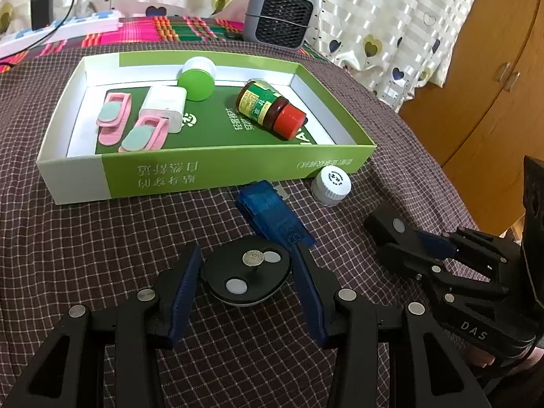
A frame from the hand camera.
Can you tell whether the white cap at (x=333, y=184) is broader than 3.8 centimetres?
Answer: no
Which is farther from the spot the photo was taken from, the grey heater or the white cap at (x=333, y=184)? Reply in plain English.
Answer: I think the grey heater.
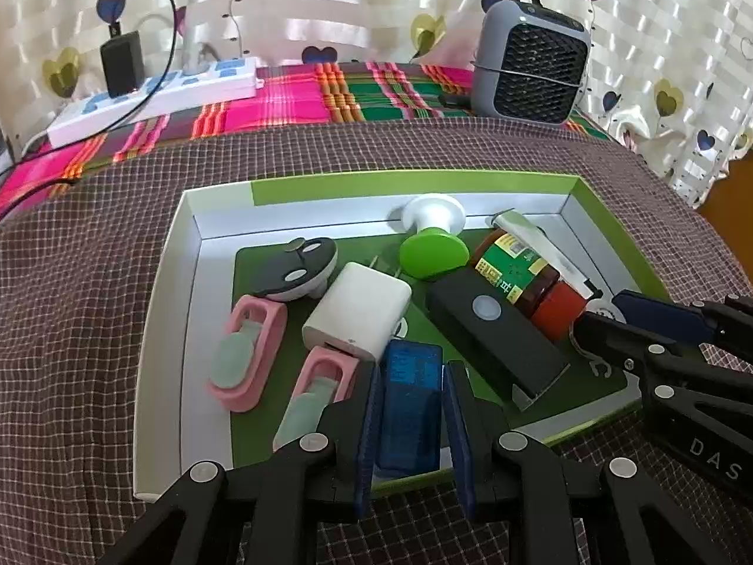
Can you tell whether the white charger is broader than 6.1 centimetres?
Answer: no
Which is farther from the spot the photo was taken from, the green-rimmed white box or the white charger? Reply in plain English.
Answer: I think the green-rimmed white box.
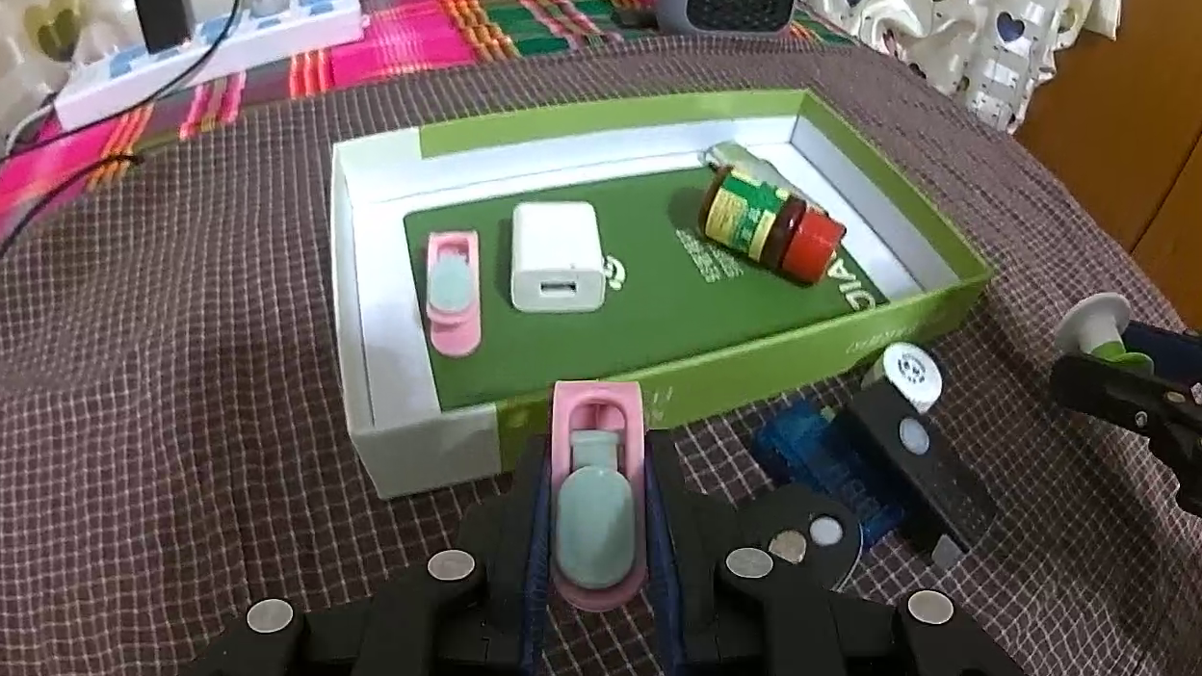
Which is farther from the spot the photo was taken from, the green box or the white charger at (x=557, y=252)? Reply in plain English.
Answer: I think the green box.
